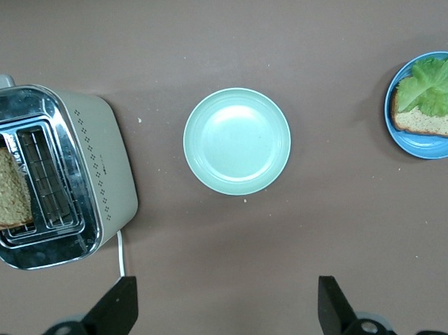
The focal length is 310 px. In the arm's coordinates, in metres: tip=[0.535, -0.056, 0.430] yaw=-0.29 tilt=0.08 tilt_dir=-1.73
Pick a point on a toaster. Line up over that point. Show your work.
Toaster: at (61, 135)
Spot straight below the gripper: (240, 160)
Gap right in the image: about -0.234 m
Gap up in the image: about 0.066 m
Image right, in the arm's axes = (cos(yaw), sin(yaw)) = (cos(-0.29), sin(-0.29)) = (0.958, -0.286)
Image up, in the arm's axes = (-sin(yaw), cos(yaw)) = (0.286, 0.958)
Move = gap right * image right + gap up * image up = -0.234 * (0.958, -0.286) + 0.066 * (0.286, 0.958) = (-0.205, 0.130) m
Goal = tip + move = (0.535, -0.056) + (-0.205, 0.130) = (0.330, 0.074) m
Length of the move = sqrt((-0.205)^2 + 0.130^2) = 0.243 m
Lined up already (within 0.02 m)? 0.243 >= 0.02, so no
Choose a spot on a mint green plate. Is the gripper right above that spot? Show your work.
Mint green plate: at (238, 131)
Spot straight below the gripper: (240, 160)
Gap right in the image: about -0.003 m
Gap up in the image: about 0.056 m
Image right, in the arm's axes = (cos(yaw), sin(yaw)) = (cos(-0.29), sin(-0.29)) = (0.958, -0.286)
Image up, in the arm's axes = (-sin(yaw), cos(yaw)) = (0.286, 0.958)
Move = gap right * image right + gap up * image up = -0.003 * (0.958, -0.286) + 0.056 * (0.286, 0.958) = (0.013, 0.055) m
Goal = tip + move = (0.535, -0.056) + (0.013, 0.055) = (0.548, -0.001) m
Length of the move = sqrt(0.013^2 + 0.055^2) = 0.057 m
Lined up (within 0.02 m)? 0.057 >= 0.02, so no
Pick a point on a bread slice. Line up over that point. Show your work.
Bread slice: at (10, 192)
Spot straight below the gripper: (240, 160)
Gap right in the image: about -0.307 m
Gap up in the image: about -0.010 m
Image right, in the arm's axes = (cos(yaw), sin(yaw)) = (cos(-0.29), sin(-0.29)) = (0.958, -0.286)
Image up, in the arm's axes = (-sin(yaw), cos(yaw)) = (0.286, 0.958)
Move = gap right * image right + gap up * image up = -0.307 * (0.958, -0.286) + (-0.010) * (0.286, 0.958) = (-0.297, 0.078) m
Goal = tip + move = (0.535, -0.056) + (-0.297, 0.078) = (0.238, 0.022) m
Length of the move = sqrt((-0.297)^2 + 0.078^2) = 0.307 m
Lined up already (within 0.02 m)? 0.307 >= 0.02, so no
